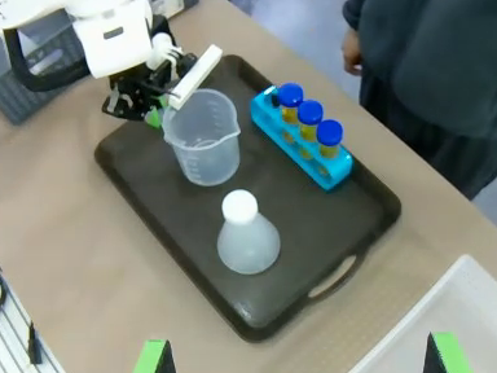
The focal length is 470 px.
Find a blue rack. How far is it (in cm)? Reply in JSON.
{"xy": [328, 172], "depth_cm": 63.5}
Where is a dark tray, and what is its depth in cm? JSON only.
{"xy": [325, 227], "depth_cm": 65.1}
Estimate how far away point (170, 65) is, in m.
0.47
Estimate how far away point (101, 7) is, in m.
0.39
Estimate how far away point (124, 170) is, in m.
0.68
